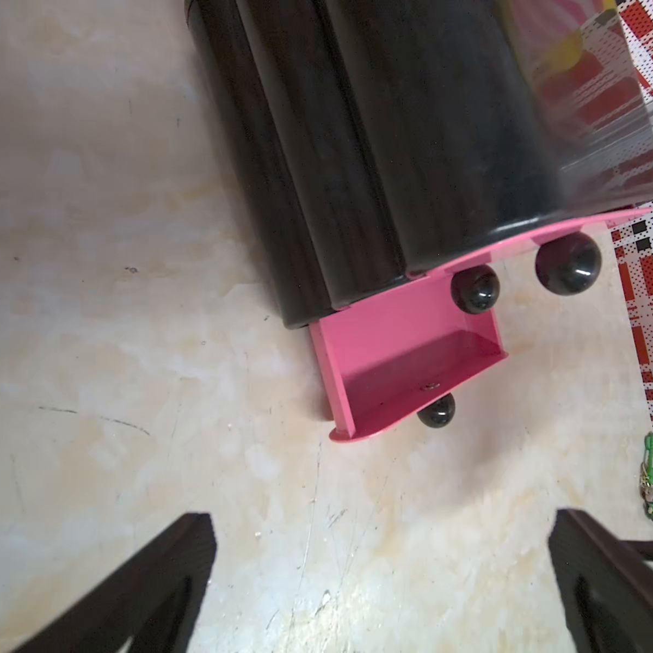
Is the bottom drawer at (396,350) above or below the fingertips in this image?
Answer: above
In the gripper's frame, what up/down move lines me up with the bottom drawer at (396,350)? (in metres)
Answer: 0.057 down
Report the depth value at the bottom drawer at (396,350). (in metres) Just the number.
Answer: 0.280
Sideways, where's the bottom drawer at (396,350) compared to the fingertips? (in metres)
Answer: 0.014 right
